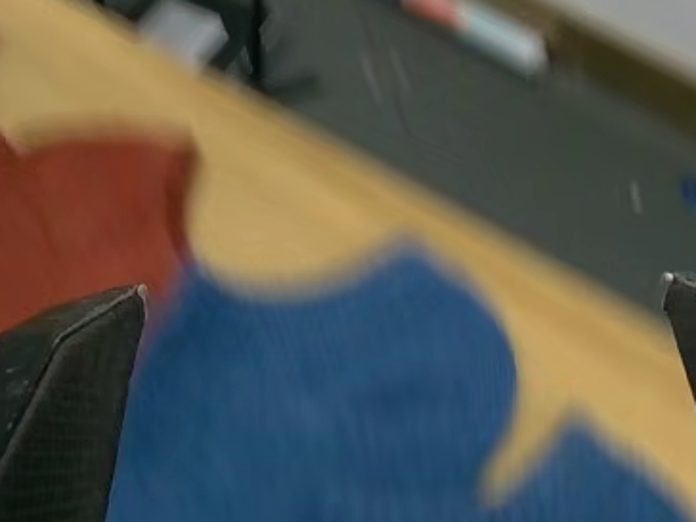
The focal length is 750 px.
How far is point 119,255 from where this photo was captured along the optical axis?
0.714 feet

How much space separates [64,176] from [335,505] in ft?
0.435

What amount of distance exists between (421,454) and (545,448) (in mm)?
31

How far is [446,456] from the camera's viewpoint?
186 millimetres

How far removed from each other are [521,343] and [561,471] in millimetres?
35

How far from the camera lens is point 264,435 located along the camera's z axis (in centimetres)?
18.8

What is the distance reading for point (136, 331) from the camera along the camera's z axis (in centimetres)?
10.2

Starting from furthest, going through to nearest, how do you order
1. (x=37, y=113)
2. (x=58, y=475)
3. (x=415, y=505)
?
(x=37, y=113) > (x=415, y=505) > (x=58, y=475)

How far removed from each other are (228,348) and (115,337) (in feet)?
0.360

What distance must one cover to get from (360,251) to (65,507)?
148 mm

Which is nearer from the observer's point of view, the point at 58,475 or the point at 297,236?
the point at 58,475

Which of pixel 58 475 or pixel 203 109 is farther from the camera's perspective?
pixel 203 109

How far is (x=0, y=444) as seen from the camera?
6.5cm

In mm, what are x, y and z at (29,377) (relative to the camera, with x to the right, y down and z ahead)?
(-30, 11, 72)

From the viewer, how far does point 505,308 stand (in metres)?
0.208

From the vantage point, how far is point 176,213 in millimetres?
225

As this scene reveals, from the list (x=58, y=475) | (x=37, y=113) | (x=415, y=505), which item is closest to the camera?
(x=58, y=475)

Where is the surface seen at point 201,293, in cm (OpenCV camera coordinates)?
(-4.1, 0.9, 21.1)

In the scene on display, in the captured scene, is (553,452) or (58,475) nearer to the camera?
(58,475)

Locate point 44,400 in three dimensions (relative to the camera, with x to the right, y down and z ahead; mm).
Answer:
(-29, 13, 71)

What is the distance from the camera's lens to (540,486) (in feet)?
0.594

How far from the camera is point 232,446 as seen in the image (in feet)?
0.608
